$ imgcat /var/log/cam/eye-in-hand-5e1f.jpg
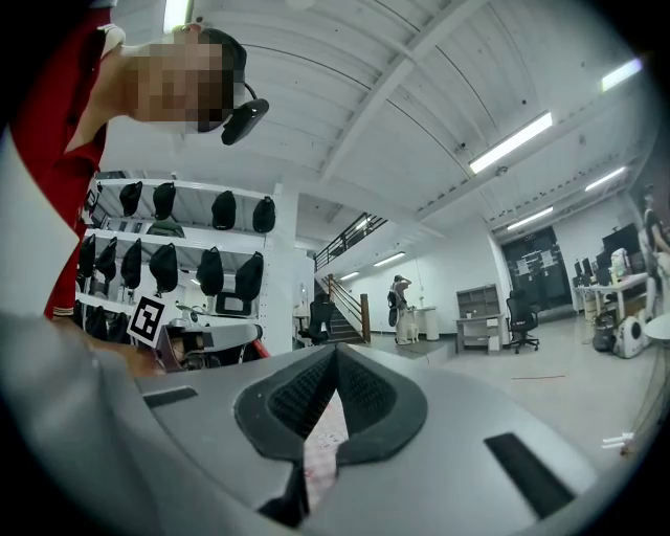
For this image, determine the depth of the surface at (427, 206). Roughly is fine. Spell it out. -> Two hundred seventy-three centimetres.
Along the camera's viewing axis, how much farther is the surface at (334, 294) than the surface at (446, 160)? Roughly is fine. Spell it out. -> Three hundred forty-six centimetres.
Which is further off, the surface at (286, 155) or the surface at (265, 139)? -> The surface at (286, 155).
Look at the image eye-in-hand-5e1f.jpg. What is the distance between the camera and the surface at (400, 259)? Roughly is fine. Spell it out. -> Four hundred seventy-six centimetres.
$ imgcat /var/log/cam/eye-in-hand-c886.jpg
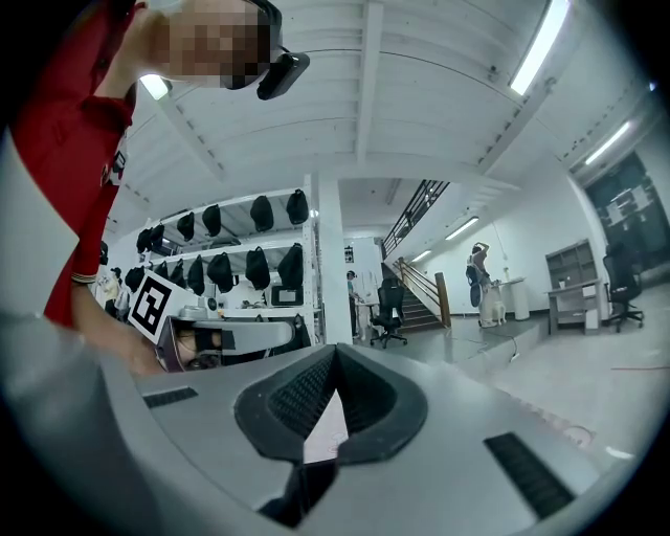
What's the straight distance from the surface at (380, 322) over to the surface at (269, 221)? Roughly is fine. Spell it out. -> Two hundred forty centimetres.
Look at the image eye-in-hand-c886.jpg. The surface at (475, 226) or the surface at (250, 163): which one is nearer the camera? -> The surface at (250, 163).
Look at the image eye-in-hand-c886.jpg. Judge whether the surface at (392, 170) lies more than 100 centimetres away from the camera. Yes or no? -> Yes.
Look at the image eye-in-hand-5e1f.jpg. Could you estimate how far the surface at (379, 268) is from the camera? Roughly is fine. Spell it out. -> Five hundred forty-eight centimetres.
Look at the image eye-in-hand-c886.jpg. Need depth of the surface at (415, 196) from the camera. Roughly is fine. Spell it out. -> Four hundred thirty-two centimetres.
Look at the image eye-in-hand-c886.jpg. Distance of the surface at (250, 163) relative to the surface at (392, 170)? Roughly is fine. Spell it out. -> One hundred ninety-one centimetres.
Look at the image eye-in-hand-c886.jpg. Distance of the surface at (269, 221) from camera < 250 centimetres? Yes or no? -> Yes.
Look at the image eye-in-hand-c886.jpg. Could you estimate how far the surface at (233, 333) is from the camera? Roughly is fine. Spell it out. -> Fourteen centimetres.
